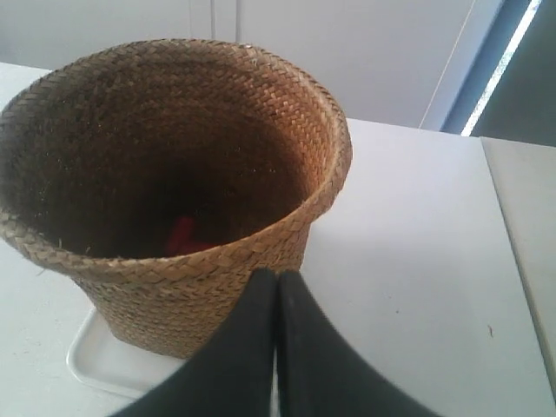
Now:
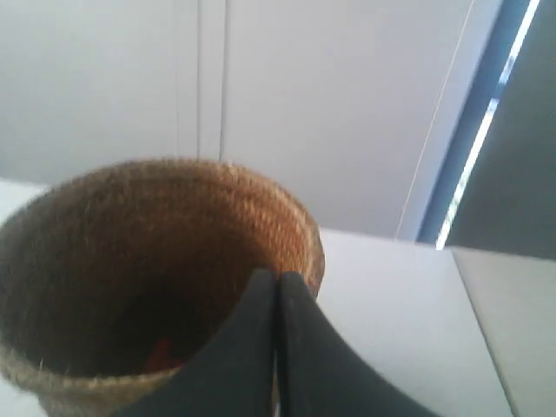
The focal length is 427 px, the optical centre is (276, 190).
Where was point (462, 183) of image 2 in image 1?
[501, 68]
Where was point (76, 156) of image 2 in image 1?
[84, 36]
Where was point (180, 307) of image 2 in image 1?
[199, 195]
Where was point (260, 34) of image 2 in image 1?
out of view
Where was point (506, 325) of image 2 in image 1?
[530, 217]
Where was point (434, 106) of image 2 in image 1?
out of view
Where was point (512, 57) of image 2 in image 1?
out of view
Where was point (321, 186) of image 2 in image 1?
[345, 71]
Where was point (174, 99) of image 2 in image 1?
out of view
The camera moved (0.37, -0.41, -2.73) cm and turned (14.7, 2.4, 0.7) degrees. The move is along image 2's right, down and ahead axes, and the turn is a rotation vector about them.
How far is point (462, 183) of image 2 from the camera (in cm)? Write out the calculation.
Match in image 1: (501, 68)
Lens distortion: small
Corrected for the turn = (501, 68) rotated by (-14.7, -2.4, -0.7) degrees = (470, 180)
Disparity in x = 470 - 462 = 8 px, too small to triangulate
Estimated depth: about 105.2 cm
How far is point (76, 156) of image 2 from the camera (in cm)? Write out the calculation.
Match in image 1: (84, 36)
Lens distortion: small
Corrected for the turn = (84, 36) rotated by (-14.7, -2.4, -0.7) degrees = (72, 152)
Disparity in x = 72 - 76 = -4 px, too small to triangulate
Estimated depth: about 112.4 cm
